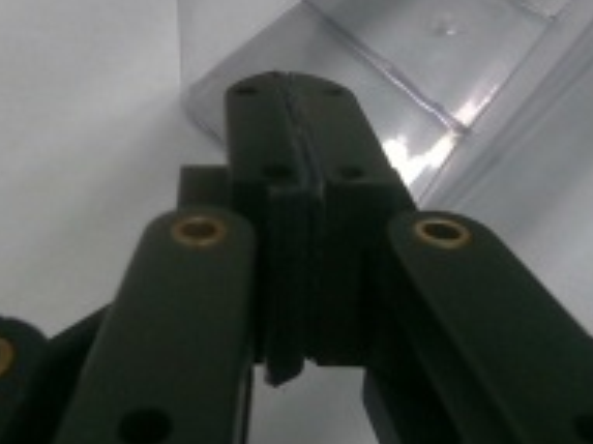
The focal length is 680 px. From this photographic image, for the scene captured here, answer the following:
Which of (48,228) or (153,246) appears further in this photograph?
(48,228)

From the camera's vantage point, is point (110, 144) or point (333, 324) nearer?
point (333, 324)

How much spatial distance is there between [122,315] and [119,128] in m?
0.084

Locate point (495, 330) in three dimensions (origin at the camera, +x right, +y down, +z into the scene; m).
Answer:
(0.019, 0.011, 0.068)

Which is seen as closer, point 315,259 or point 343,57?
point 315,259

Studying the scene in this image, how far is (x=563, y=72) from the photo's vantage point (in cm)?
16.3

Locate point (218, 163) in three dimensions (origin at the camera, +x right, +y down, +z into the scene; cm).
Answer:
(-1.7, -1.3, 14.2)

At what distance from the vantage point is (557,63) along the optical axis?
16.4cm

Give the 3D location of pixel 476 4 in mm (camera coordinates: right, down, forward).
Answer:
(44, -54, 169)

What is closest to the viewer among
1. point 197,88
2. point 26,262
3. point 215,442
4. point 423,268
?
point 215,442

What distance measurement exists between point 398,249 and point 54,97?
0.313 feet

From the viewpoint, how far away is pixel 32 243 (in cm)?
13.0

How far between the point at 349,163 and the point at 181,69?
7.1 centimetres

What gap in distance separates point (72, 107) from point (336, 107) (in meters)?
0.065

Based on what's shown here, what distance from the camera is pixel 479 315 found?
0.230ft

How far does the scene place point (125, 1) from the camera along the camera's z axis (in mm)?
155

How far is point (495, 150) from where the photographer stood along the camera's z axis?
153 millimetres

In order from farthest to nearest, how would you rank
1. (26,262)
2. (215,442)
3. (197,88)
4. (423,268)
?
(197,88), (26,262), (423,268), (215,442)

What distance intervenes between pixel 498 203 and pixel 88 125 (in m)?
0.089

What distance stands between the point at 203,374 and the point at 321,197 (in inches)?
1.36

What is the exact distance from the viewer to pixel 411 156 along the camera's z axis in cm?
14.7

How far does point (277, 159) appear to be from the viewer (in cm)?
9.3

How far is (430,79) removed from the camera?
0.158 m
